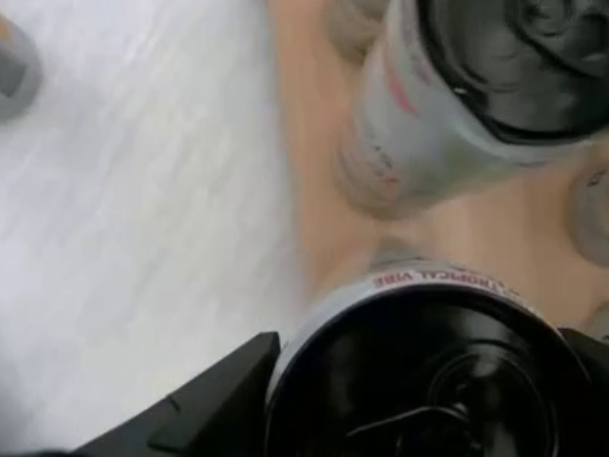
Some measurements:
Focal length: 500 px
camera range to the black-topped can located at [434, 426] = 82 millimeters
